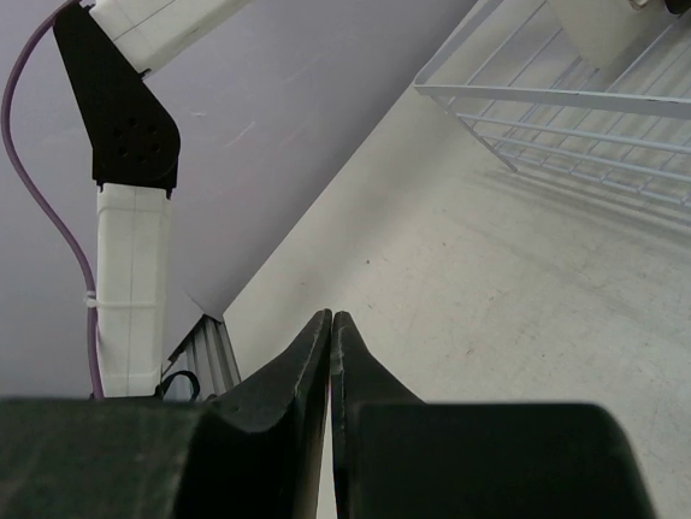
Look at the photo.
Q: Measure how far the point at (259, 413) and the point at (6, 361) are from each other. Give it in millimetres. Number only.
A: 798
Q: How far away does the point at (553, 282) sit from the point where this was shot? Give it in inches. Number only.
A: 12.7
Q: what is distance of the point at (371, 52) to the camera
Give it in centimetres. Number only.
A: 74.3
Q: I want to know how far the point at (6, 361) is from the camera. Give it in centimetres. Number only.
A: 69.1
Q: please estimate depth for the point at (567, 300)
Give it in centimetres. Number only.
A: 30.6
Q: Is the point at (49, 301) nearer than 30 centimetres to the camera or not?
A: no
